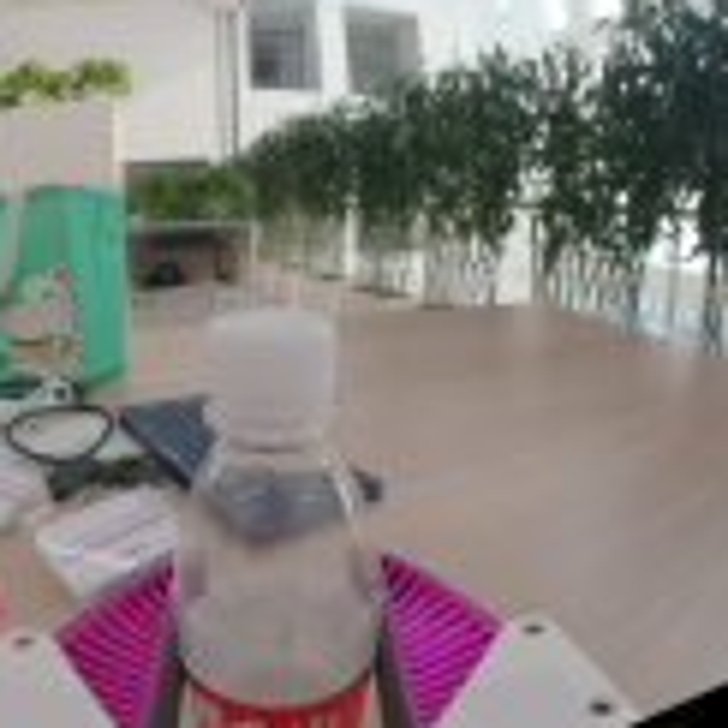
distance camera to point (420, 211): 332.7 centimeters
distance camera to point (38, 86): 232.8 centimeters
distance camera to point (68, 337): 54.1 centimeters
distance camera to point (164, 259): 297.3 centimeters
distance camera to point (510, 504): 37.7 centimeters
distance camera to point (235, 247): 317.7 centimeters
